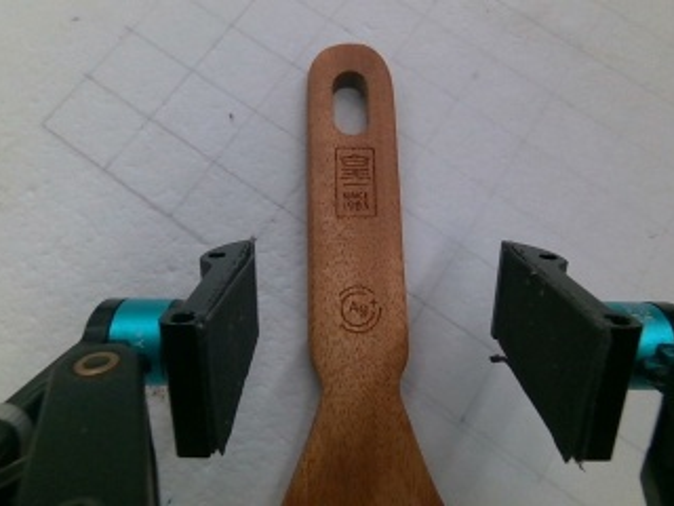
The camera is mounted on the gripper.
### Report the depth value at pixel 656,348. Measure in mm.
73

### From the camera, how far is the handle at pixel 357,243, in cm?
12.0

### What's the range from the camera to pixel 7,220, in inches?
4.9

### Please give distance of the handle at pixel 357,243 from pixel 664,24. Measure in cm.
13.0

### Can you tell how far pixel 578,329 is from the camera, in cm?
7.1

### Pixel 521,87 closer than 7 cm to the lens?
No.

